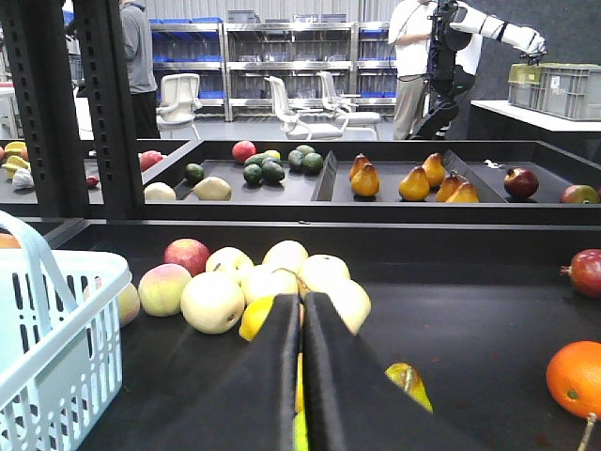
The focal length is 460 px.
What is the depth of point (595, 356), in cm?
47.6
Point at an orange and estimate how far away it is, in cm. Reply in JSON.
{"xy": [575, 368], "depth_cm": 47.6}
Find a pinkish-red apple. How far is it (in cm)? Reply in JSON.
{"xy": [242, 149], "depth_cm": 156.1}
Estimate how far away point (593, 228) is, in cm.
82.1
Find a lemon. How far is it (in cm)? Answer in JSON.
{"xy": [255, 314], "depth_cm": 58.7}
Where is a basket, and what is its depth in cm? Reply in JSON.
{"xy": [59, 335], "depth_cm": 37.9}
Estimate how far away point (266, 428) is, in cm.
6.2
